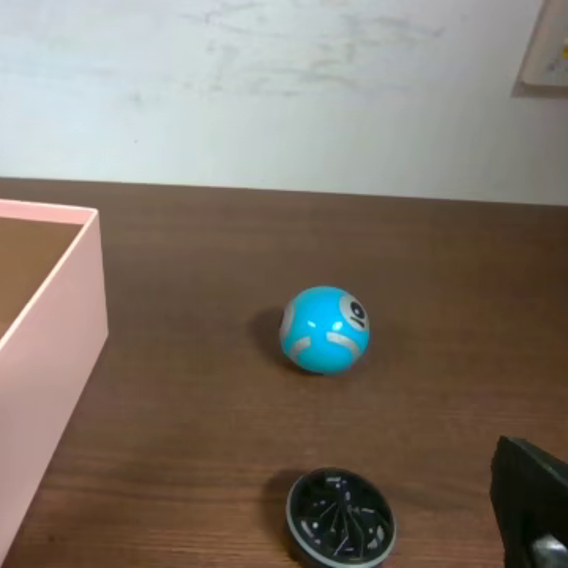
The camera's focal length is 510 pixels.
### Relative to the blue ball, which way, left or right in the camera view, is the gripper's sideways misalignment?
left

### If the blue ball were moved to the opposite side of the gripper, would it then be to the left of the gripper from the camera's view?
yes

